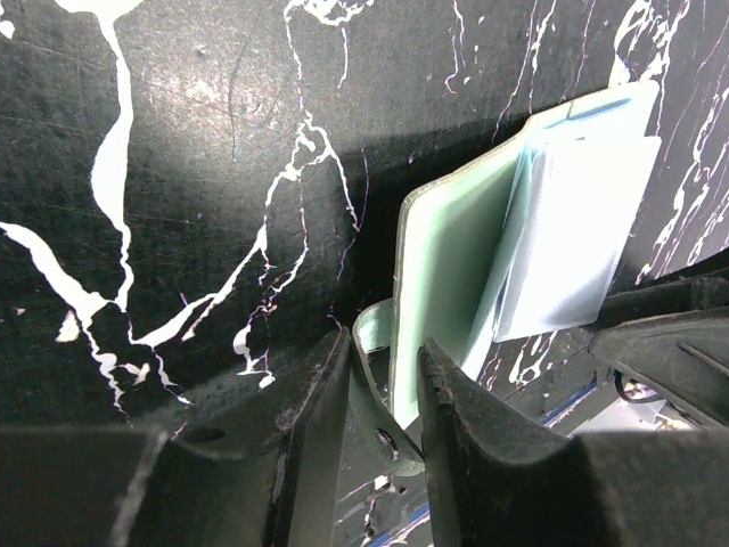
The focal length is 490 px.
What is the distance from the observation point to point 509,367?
0.280 m

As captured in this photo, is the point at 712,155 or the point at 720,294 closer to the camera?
the point at 720,294

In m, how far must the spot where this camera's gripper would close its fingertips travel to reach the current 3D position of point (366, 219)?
0.036

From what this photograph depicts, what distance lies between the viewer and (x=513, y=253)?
0.184 meters

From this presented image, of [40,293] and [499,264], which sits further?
[499,264]

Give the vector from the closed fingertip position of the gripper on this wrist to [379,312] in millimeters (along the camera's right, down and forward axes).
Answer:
(1, -6, 17)

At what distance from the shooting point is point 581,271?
0.199m

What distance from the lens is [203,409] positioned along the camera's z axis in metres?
0.148

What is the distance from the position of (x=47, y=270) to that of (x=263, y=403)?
0.178ft

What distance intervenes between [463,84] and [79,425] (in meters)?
0.141

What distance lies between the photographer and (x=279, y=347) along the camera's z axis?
0.155 m

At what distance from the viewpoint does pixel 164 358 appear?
5.15 inches

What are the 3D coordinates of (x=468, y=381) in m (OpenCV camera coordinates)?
(0.021, 0.022, 0.100)

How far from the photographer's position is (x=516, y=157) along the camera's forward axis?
169 millimetres

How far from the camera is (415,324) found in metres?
0.164

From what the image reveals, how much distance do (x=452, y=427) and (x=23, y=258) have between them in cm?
8.8

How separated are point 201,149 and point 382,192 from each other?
0.057m

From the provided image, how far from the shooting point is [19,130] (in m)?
0.088

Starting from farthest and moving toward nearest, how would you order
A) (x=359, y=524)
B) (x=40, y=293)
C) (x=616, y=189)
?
1. (x=359, y=524)
2. (x=616, y=189)
3. (x=40, y=293)

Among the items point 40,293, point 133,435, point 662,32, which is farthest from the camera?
point 662,32

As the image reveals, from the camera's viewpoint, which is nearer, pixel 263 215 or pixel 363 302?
pixel 263 215

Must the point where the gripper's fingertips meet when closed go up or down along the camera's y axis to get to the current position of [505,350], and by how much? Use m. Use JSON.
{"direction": "down", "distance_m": 0.023}

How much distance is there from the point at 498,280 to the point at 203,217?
117 mm

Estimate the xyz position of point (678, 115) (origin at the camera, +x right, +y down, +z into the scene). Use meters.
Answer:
(0.170, -0.085, 0.257)

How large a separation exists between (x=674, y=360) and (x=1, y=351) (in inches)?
9.15

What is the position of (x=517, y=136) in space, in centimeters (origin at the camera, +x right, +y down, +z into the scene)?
(5.3, -4.7, 16.8)

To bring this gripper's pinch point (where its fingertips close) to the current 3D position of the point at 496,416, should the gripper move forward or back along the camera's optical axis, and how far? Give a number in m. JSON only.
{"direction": "back", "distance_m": 0.069}
